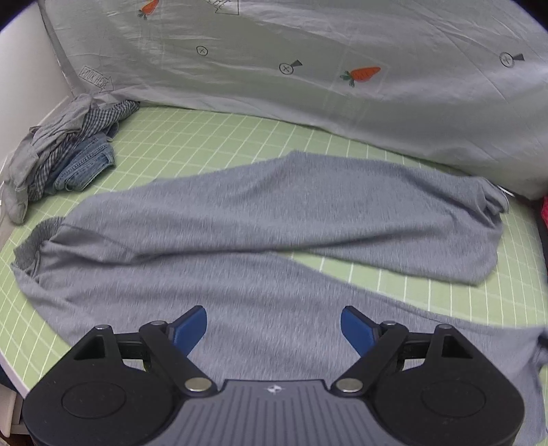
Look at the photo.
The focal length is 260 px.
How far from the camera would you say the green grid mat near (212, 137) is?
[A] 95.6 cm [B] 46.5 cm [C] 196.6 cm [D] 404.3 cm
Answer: [B] 46.5 cm
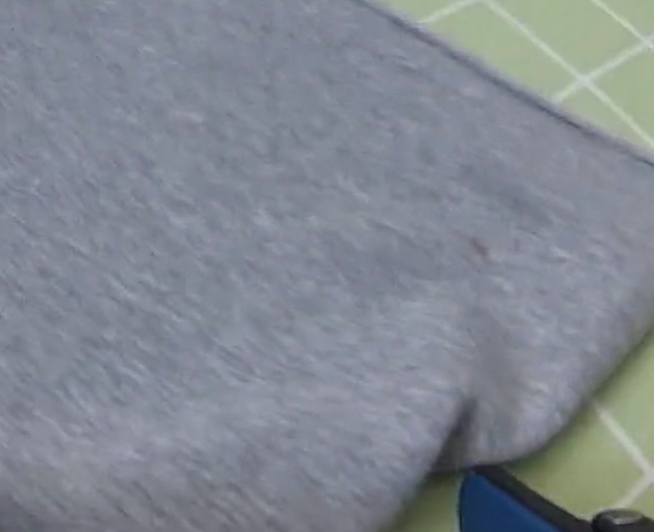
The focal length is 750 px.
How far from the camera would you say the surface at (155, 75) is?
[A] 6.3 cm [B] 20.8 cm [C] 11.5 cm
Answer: [B] 20.8 cm
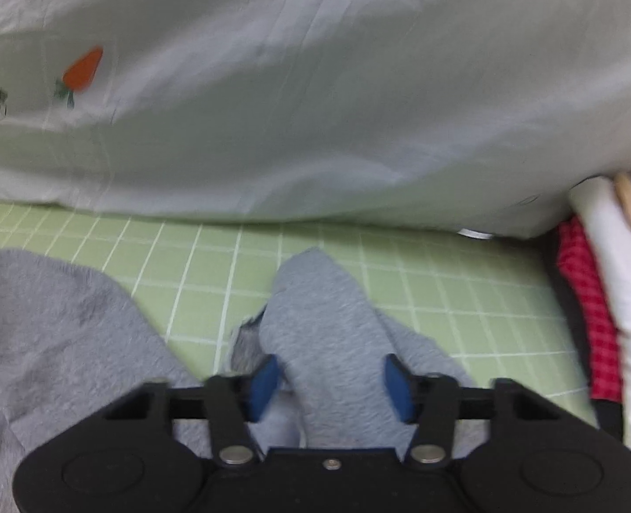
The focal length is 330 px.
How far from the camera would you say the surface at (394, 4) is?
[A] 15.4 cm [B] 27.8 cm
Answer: [A] 15.4 cm
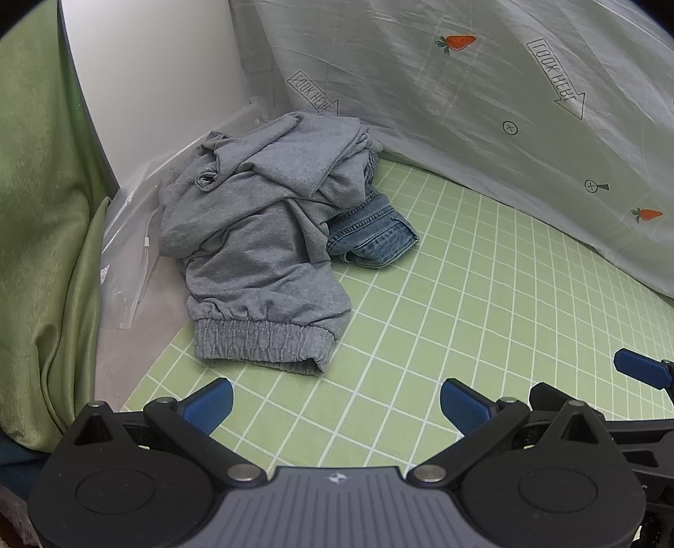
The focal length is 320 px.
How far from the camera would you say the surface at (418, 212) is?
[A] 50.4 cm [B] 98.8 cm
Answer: [A] 50.4 cm
